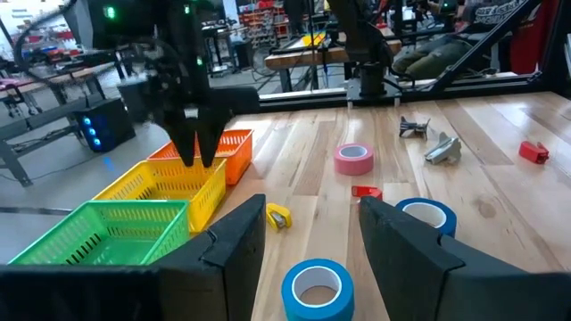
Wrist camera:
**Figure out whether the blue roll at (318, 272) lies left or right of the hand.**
right

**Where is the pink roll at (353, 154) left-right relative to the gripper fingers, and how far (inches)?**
3.7 inches to the right

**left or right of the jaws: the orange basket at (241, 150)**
left

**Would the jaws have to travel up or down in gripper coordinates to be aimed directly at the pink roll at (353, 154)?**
down

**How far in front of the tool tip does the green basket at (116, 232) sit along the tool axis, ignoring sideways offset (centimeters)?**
22.2 centimeters

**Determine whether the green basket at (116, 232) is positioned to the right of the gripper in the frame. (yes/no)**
no

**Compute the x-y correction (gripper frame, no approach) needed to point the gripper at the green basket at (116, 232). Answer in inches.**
9.2 inches to the left, 6.1 inches down

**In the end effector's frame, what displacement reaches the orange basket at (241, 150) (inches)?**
3.4 inches to the left, 3.4 inches down, 13.9 inches forward

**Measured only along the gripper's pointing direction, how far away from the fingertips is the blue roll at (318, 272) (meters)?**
0.116 meters

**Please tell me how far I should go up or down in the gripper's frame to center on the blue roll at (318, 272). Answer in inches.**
5.0 inches down

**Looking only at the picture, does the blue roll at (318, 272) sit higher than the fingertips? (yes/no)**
no

